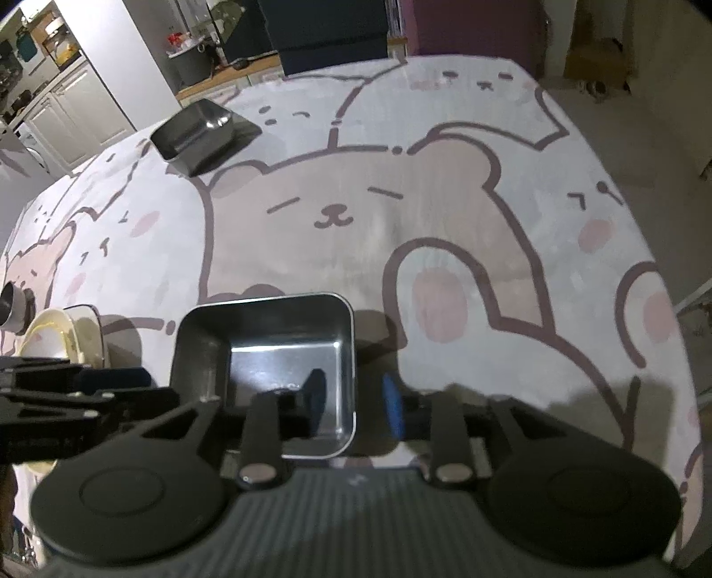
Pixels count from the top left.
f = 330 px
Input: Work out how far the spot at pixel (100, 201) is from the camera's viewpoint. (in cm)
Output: The depth is 41.3 cm.
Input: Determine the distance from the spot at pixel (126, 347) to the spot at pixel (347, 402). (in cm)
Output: The distance is about 24.4 cm.
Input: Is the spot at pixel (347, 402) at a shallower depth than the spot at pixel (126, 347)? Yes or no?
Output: yes
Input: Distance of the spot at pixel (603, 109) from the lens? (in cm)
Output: Somewhere near 142.3 cm.
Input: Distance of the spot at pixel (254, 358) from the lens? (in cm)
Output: Roughly 25.9 cm.
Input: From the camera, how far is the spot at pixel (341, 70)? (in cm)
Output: 43.6 cm from the camera.
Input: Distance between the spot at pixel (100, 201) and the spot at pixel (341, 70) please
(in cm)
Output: Around 45.2 cm.
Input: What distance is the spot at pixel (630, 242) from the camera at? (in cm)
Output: It's about 24.3 cm away.
